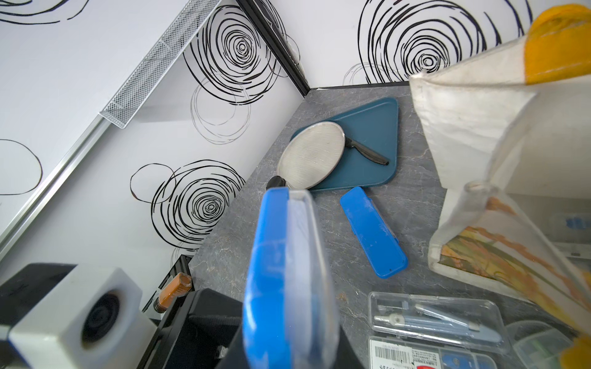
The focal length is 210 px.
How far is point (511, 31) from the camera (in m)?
0.331
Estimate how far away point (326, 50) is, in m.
0.615
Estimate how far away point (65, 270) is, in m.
0.090
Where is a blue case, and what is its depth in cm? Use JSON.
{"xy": [388, 260], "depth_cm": 30.5}
